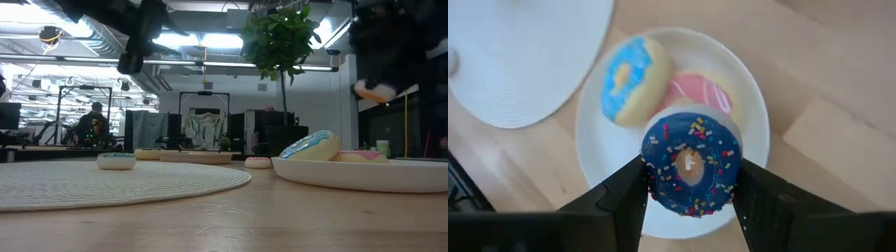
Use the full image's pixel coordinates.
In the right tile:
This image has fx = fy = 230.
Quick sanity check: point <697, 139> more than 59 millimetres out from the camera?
Yep
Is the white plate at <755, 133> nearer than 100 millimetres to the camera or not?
Nope
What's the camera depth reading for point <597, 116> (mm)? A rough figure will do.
256 millimetres
